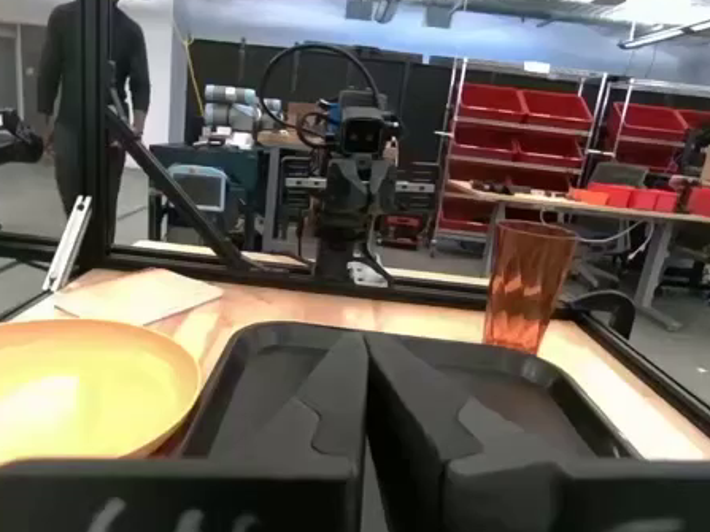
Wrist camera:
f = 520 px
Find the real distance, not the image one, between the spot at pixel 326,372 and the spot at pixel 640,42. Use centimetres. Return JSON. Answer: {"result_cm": 567.2}
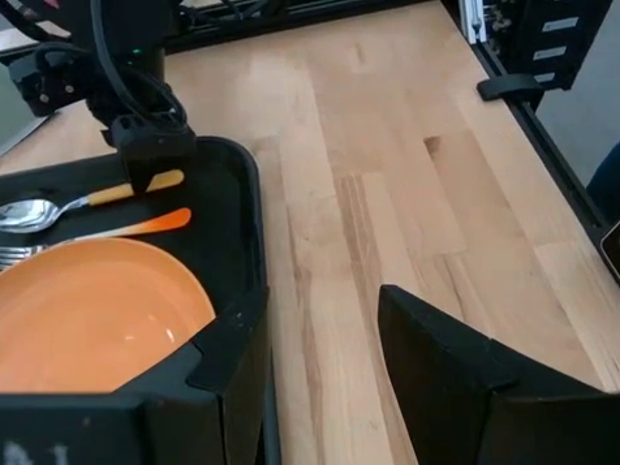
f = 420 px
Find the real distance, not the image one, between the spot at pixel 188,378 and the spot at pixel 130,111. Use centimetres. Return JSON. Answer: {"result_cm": 27.7}
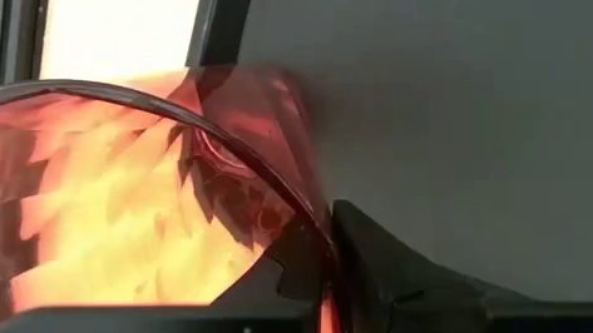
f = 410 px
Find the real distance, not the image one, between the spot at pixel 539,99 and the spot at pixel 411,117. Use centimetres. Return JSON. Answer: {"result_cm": 6.1}
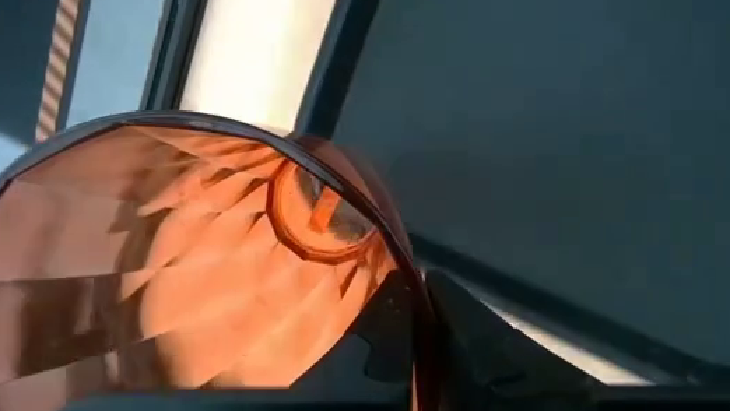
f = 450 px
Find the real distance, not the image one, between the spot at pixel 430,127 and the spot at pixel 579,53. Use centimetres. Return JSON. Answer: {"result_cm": 9.8}
